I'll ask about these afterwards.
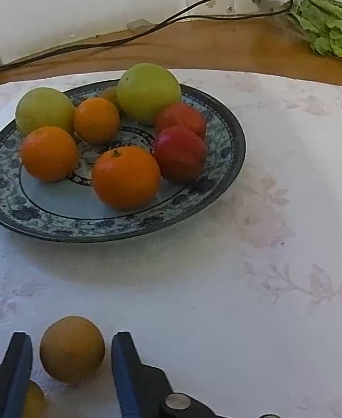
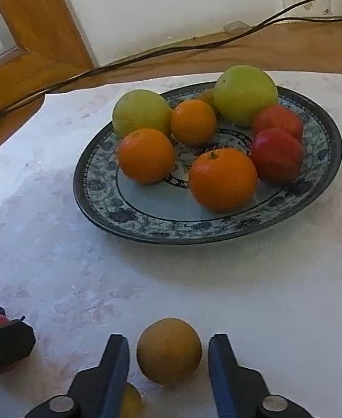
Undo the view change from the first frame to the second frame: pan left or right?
right
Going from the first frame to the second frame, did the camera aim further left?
yes
